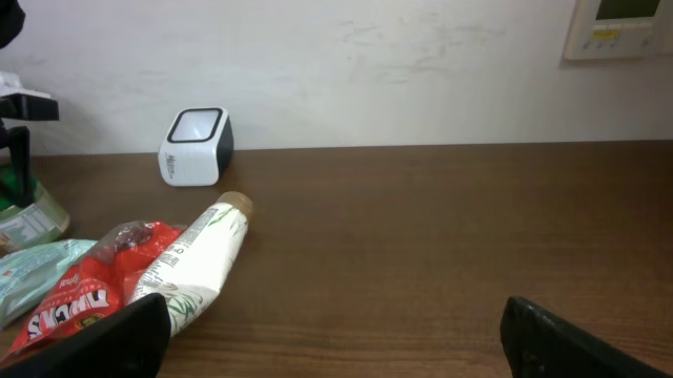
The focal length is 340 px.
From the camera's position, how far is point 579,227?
1.297 ft

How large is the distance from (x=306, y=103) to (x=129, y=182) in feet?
1.046

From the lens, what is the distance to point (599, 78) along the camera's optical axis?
55.5 cm

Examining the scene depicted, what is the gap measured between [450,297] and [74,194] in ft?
1.830

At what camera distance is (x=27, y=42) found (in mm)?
567

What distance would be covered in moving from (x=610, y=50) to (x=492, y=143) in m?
0.215

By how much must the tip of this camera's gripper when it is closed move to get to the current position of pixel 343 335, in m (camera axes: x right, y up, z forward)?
(0.008, -0.088, 0.188)

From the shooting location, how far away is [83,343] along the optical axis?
0.213ft

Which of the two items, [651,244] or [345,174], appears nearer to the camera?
[651,244]

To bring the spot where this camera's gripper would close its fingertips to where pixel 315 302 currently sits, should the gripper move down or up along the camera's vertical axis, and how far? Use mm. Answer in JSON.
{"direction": "down", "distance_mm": 72}

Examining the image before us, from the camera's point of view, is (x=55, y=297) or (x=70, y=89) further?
(x=70, y=89)

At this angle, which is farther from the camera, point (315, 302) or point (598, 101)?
point (598, 101)

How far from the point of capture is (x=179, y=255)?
0.310 metres

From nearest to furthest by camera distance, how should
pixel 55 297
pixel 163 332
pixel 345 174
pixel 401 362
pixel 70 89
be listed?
1. pixel 163 332
2. pixel 401 362
3. pixel 55 297
4. pixel 345 174
5. pixel 70 89

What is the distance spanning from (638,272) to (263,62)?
55.8cm

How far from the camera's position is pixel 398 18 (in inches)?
20.60

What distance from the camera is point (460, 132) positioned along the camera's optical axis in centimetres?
61.4

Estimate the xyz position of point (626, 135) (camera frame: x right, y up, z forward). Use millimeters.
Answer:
(524, 93, 605)

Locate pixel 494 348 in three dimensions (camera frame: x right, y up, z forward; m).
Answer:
(0.127, -0.126, 0.266)

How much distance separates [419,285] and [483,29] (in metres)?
0.421

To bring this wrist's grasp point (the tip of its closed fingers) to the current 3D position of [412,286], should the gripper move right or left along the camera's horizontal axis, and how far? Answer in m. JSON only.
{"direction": "right", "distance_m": 0.076}

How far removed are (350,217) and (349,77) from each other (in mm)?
263

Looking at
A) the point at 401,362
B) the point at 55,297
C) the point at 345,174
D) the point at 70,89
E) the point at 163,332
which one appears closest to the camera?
the point at 163,332

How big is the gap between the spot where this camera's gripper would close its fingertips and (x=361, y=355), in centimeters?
19.8

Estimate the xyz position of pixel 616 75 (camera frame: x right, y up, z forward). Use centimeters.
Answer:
(46.2, 18.4, 55.1)

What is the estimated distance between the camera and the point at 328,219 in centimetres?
43.0

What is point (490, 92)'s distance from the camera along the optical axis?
0.575m
